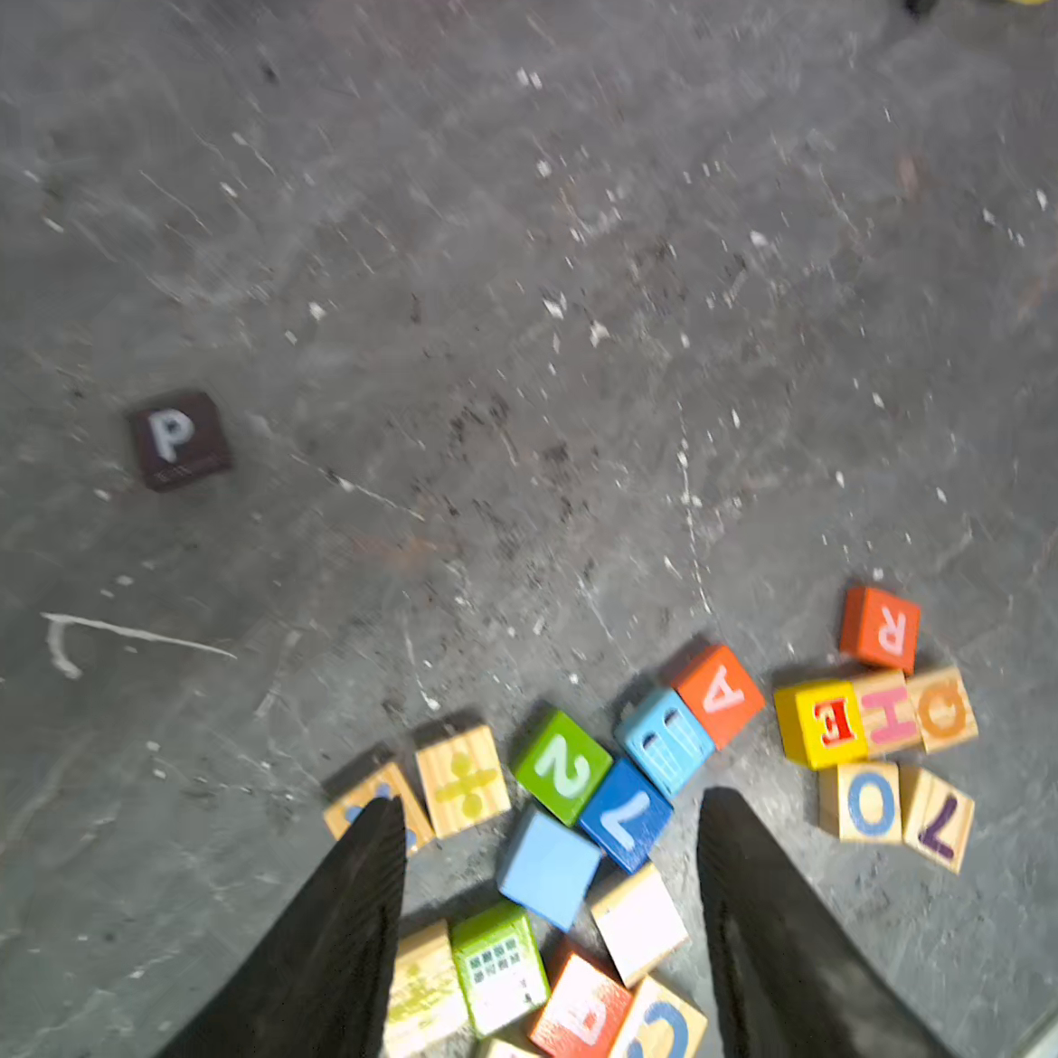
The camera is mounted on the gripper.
Say the depth of the blue block near 552,860. Answer in millimetres.

About 232mm.

I'm about to grab the blue block near 552,860. How wide is it? Answer in millimetres.

About 34mm.

What distance is the green block near 504,984 from the camera at? Answer in millimetres.

About 216mm.

